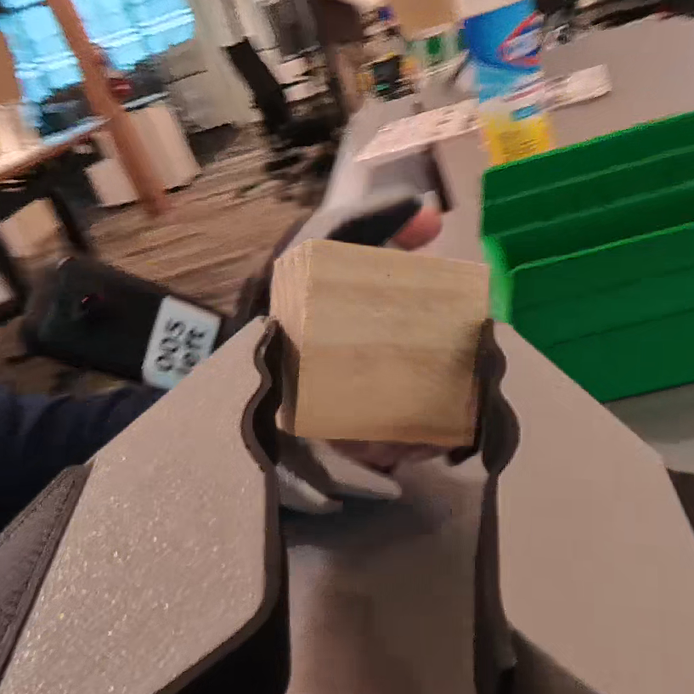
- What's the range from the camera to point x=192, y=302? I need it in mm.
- 321 mm
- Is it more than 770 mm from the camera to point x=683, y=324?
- Nope
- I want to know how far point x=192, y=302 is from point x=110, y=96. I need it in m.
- 4.997 m
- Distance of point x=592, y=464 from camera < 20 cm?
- Yep
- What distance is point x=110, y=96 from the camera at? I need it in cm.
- 481.1 cm
